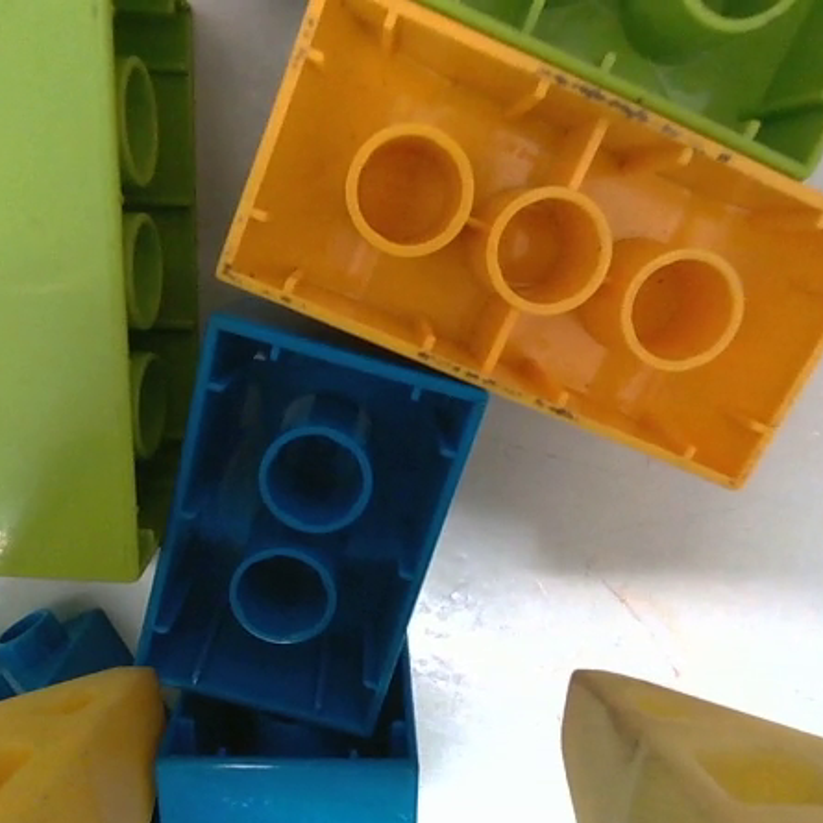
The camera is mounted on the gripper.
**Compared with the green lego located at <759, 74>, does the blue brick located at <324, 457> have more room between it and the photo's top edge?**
yes

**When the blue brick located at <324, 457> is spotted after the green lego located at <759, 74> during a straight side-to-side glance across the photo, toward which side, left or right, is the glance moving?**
left

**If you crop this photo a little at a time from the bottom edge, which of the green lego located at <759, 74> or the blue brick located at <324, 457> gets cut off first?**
the blue brick

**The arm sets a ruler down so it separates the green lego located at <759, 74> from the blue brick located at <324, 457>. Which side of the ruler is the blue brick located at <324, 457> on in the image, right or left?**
left

